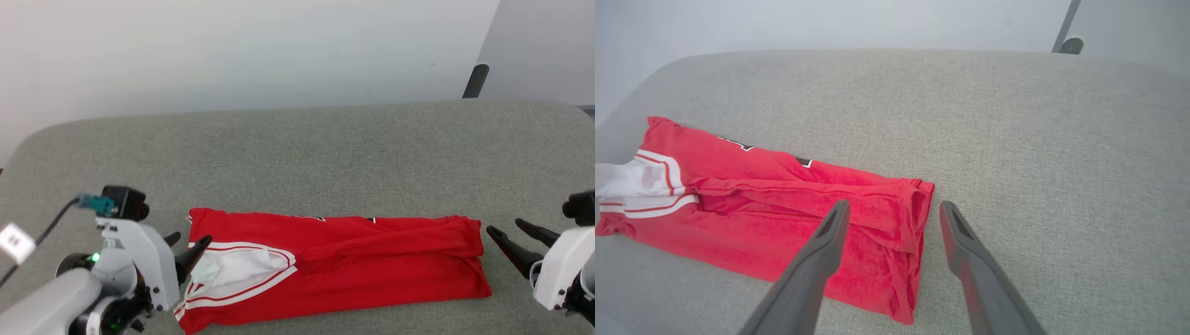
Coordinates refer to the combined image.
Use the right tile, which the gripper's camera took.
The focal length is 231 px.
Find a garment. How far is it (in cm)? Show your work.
Position in the image: (790, 205)
Endpoints: (746, 275), (776, 151)
Size in the image = sqrt((776 - 746)**2 + (275 - 151)**2) = 128 px
Physical size ~ 13.0 cm
Depth = focal length * physical size / size in the image = 231 * 13.0 / 128 = 23.5 cm
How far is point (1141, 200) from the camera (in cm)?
20.1
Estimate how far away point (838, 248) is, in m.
0.086
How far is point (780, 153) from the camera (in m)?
0.261
